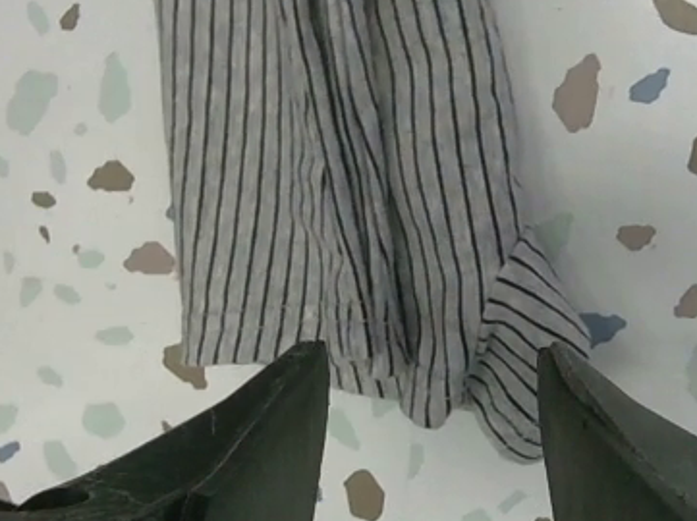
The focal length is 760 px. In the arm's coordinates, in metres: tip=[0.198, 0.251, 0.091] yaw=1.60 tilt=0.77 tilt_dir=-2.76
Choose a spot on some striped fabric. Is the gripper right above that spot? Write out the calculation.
Striped fabric: at (340, 126)
Going straight down, the gripper lands at: (512, 293)
Error right in the picture ~ -0.050 m
Error up in the picture ~ 0.046 m
Picture right, in the arm's axes = (cos(yaw), sin(yaw)) = (cos(1.60), sin(1.60)) = (-0.029, 1.000)
Picture up, in the arm's axes = (-sin(yaw), cos(yaw)) = (-1.000, -0.029)
Move = error right * picture right + error up * picture up = -0.050 * (-0.029, 1.000) + 0.046 * (-1.000, -0.029) = (-0.045, -0.051) m
Goal = tip + move = (0.198, 0.251) + (-0.045, -0.051) = (0.153, 0.200) m
Length of the move = sqrt((-0.045)**2 + (-0.051)**2) = 0.068 m
Lined up (within 0.02 m)? 0.068 >= 0.02, so no
